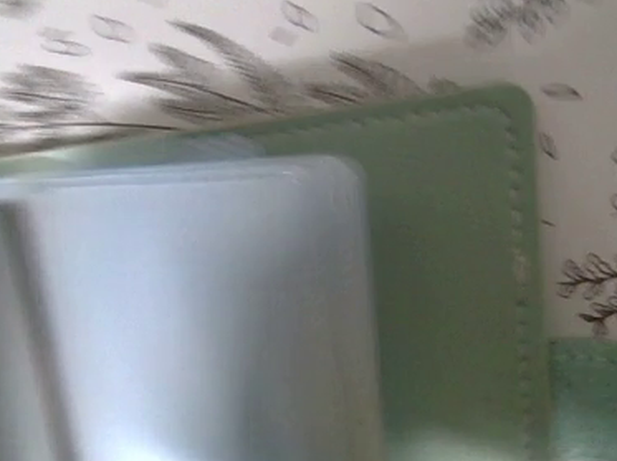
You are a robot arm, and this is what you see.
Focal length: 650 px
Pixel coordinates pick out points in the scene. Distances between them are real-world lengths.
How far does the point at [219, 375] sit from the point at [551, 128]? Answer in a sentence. I'd say 6.8 centimetres.
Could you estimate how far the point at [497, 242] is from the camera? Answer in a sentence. It's roughly 10.7 centimetres from the lens.
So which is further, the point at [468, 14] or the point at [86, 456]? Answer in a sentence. The point at [86, 456] is farther.
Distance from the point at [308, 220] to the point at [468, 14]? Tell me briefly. Roughly 4.0 centimetres in a straight line.
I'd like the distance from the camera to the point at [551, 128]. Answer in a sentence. That's 10.4 centimetres.
